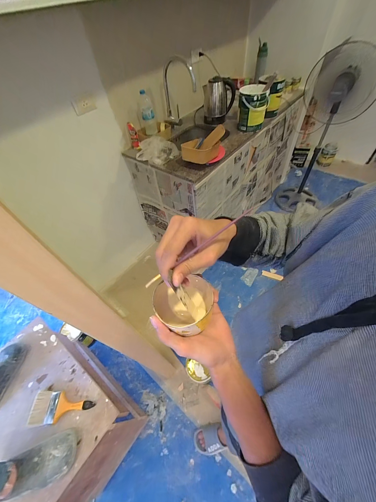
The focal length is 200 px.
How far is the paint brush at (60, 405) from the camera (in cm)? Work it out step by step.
Opposite edges: (30, 411), (96, 403)
Real size across the line of sight ≈ 24.5 cm
Size in pixels = √((96 - 30)² + (411 - 403)²) = 66 px
Distance from the camera = focal length · real size / size in pixels = 200 · 24.5 / 66 = 74.2 cm
